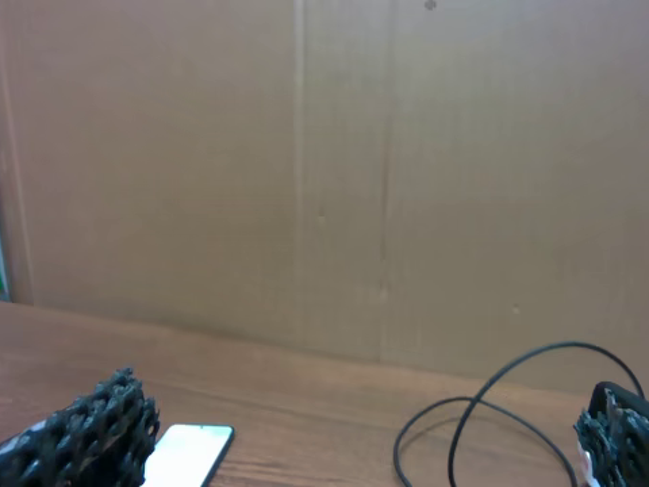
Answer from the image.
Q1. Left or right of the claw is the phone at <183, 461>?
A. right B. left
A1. B

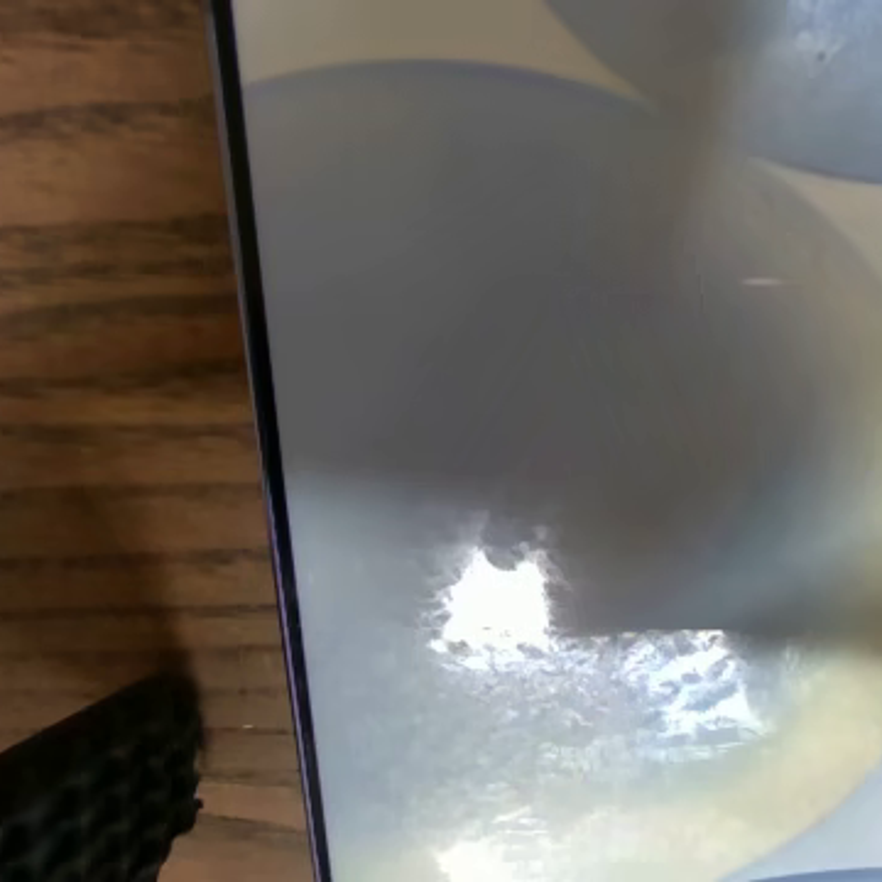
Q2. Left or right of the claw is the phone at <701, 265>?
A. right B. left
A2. A

